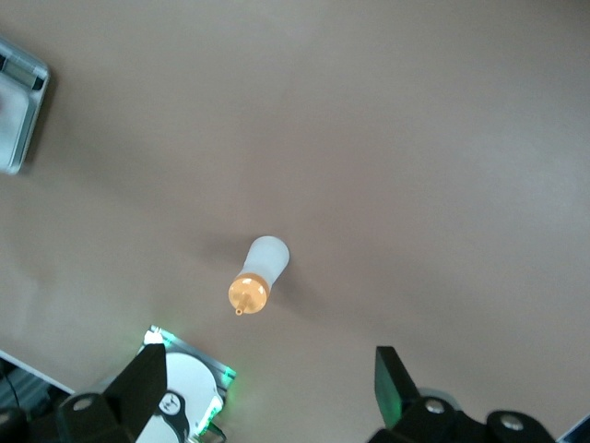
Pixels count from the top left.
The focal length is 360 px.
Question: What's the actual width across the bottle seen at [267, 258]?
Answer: 1.9 inches

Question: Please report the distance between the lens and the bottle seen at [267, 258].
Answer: 21.9 inches

